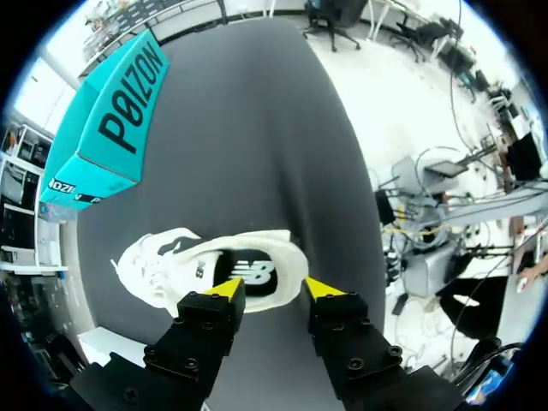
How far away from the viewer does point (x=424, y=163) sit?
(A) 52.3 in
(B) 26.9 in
(B)
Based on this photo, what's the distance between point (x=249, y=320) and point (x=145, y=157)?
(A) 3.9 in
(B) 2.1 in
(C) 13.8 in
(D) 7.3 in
(C)
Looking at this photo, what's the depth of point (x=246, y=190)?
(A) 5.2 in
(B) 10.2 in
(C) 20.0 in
(B)
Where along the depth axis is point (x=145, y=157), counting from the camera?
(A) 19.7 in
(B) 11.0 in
(B)
